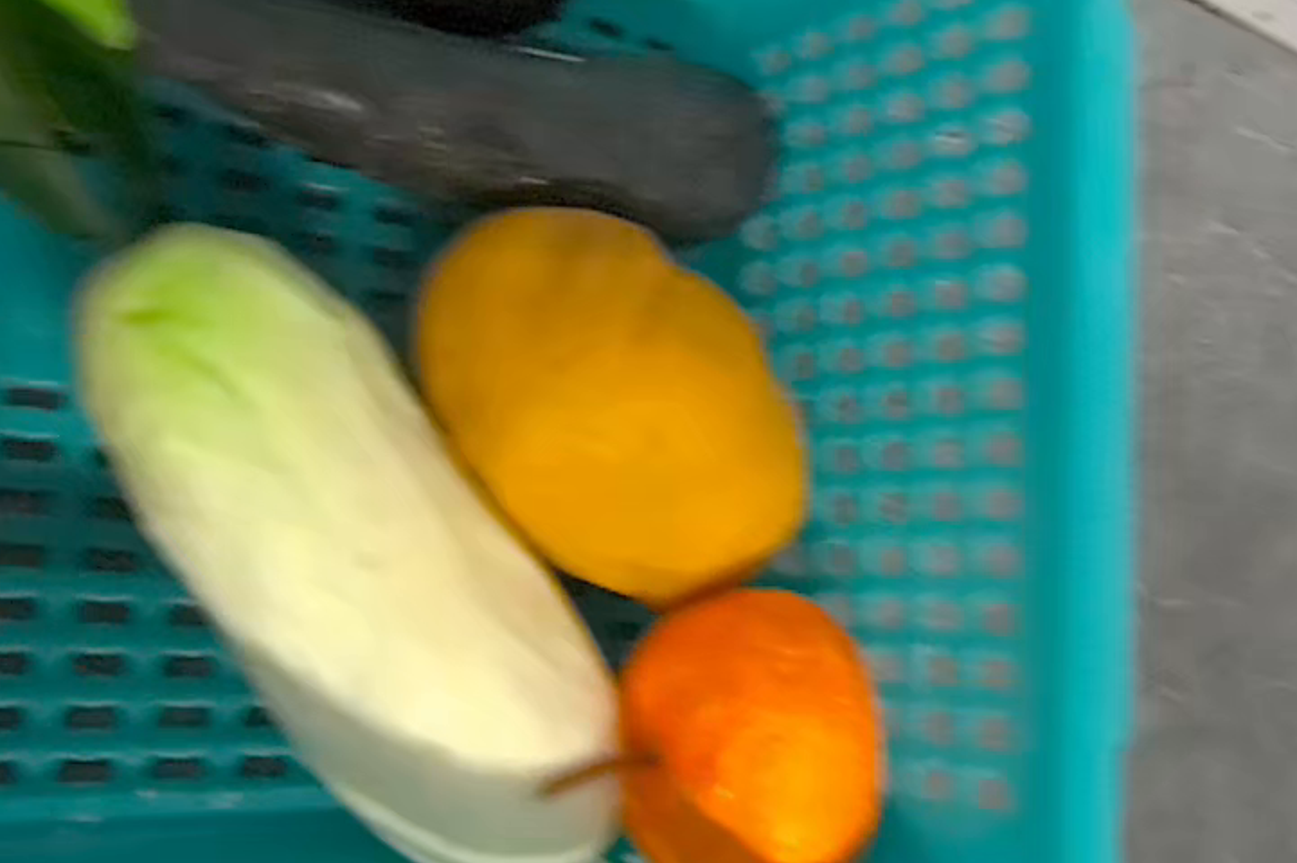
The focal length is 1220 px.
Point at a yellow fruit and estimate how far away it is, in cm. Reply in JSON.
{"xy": [605, 392], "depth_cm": 22.4}
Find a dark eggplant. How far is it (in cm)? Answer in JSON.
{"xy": [474, 123], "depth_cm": 22.8}
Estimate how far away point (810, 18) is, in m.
0.29
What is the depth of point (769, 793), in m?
0.23
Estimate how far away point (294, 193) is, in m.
0.25
